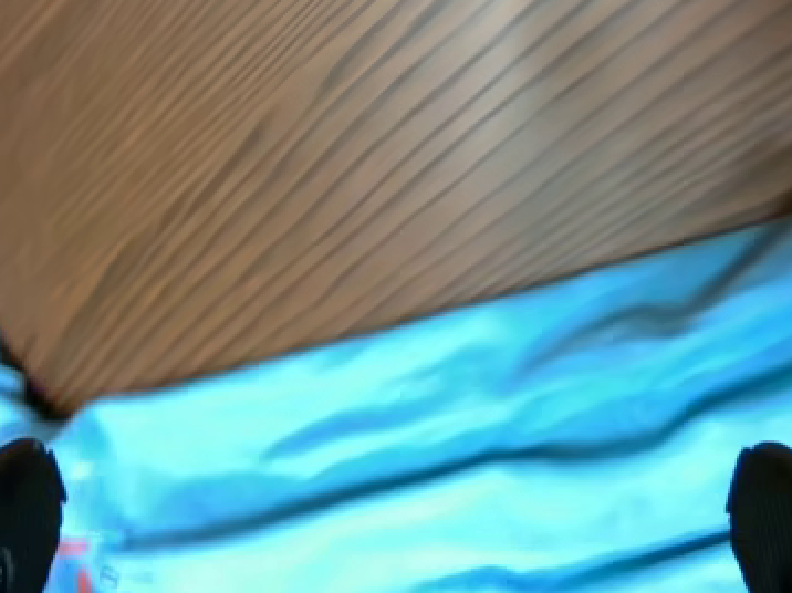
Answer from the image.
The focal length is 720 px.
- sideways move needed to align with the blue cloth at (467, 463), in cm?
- right: 3.1 centimeters
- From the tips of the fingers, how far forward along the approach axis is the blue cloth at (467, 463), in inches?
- 6.6 inches
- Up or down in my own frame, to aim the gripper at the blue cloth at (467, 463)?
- down
